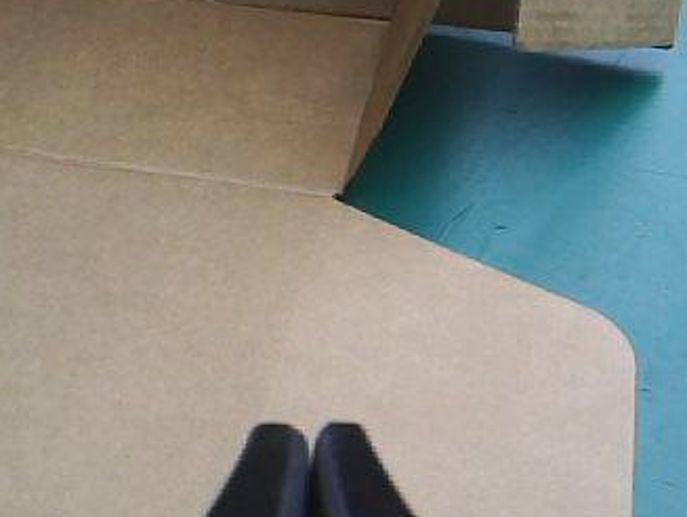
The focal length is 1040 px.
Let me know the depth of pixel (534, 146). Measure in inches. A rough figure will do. 14 inches
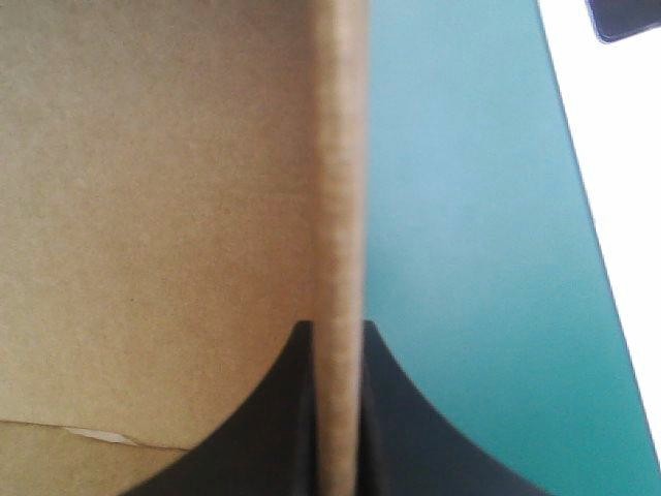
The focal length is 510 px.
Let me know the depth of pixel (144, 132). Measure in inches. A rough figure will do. 7 inches
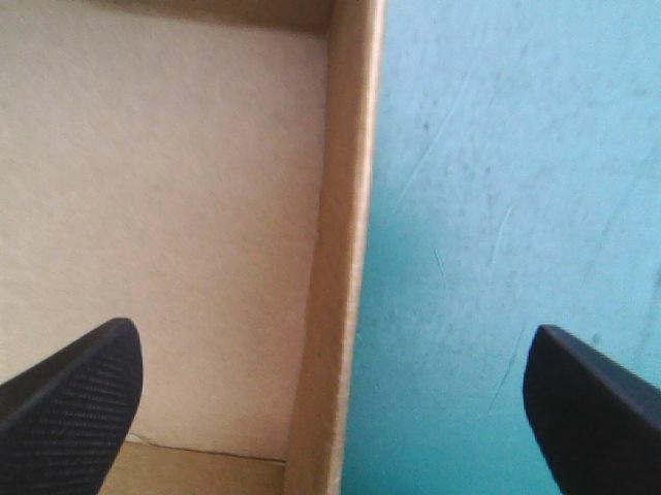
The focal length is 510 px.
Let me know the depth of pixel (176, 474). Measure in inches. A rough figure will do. 9 inches
